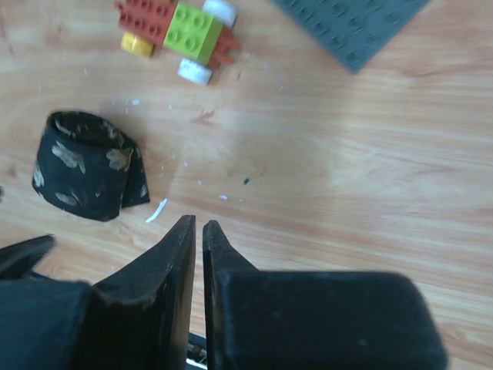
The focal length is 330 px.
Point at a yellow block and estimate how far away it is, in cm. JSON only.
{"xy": [136, 45], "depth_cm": 28.3}
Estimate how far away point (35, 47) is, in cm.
36.3
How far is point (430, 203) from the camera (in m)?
0.229
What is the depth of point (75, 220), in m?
0.365
